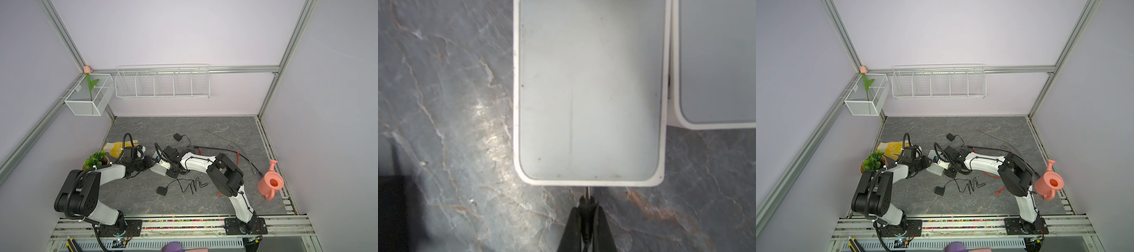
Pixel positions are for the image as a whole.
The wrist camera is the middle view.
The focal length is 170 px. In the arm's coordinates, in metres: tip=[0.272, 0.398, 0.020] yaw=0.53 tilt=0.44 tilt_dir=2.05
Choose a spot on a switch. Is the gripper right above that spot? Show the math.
Switch: at (589, 78)
Where the gripper would land: (582, 209)
Offset right in the picture ~ 0.002 m
Offset up in the picture ~ 0.069 m
Picture right, in the arm's axes = (cos(yaw), sin(yaw)) = (cos(0.53), sin(0.53)) = (0.863, 0.506)
Picture up, in the arm's axes = (-sin(yaw), cos(yaw)) = (-0.506, 0.863)
Move = offset right * picture right + offset up * picture up = 0.002 * (0.863, 0.506) + 0.069 * (-0.506, 0.863) = (-0.033, 0.061) m
New position = tip + move = (0.272, 0.398) + (-0.033, 0.061) = (0.239, 0.459) m
Length of the move = sqrt((-0.033)**2 + 0.061**2) = 0.069 m
Lined up (within 0.02 m)? 0.069 >= 0.02, so no
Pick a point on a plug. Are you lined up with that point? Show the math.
Plug: at (587, 193)
Where the gripper would land: (582, 209)
Offset right in the picture ~ 0.002 m
Offset up in the picture ~ 0.010 m
Picture right, in the arm's axes = (cos(yaw), sin(yaw)) = (cos(0.53), sin(0.53)) = (0.863, 0.506)
Picture up, in the arm's axes = (-sin(yaw), cos(yaw)) = (-0.506, 0.863)
Move = offset right * picture right + offset up * picture up = 0.002 * (0.863, 0.506) + 0.010 * (-0.506, 0.863) = (-0.003, 0.010) m
New position = tip + move = (0.272, 0.398) + (-0.003, 0.010) = (0.269, 0.408) m
Length of the move = sqrt((-0.003)**2 + 0.010**2) = 0.010 m
Lined up (within 0.02 m)? 0.010 < 0.02, so yes
